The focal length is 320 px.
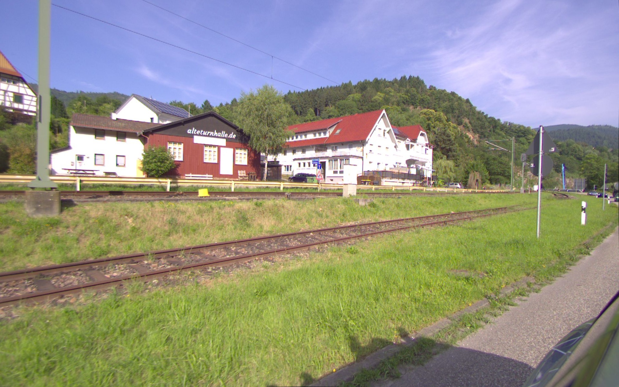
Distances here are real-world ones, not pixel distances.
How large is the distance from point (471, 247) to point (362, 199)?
307 inches

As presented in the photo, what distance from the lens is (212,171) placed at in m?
37.0

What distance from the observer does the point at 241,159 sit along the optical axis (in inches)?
1544

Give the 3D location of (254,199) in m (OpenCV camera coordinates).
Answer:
(-1.98, 0.36, 12.48)

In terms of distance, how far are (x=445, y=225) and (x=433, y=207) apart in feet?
26.3

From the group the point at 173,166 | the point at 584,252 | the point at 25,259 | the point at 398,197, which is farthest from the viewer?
the point at 173,166

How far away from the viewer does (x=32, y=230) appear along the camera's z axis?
21.8 feet

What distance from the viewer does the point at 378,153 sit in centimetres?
5017

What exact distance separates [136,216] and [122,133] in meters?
32.7

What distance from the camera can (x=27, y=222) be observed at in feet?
22.0

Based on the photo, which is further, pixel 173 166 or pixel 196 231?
pixel 173 166

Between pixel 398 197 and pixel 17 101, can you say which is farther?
pixel 17 101

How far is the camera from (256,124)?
34.8 metres

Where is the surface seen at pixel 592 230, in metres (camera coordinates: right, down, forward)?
(10.40, 1.42, 11.58)

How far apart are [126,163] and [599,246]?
39510 mm

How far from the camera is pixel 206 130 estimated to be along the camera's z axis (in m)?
36.6

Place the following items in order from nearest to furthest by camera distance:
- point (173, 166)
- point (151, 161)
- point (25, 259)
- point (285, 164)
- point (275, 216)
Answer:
point (25, 259) → point (275, 216) → point (151, 161) → point (173, 166) → point (285, 164)

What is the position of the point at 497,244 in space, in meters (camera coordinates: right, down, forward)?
(4.77, 1.30, 7.93)

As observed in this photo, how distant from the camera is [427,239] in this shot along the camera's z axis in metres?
9.16

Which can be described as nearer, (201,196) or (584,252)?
(584,252)

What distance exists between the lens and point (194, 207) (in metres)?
9.56

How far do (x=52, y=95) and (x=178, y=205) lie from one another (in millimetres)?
3944

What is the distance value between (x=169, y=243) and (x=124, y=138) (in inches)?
1344
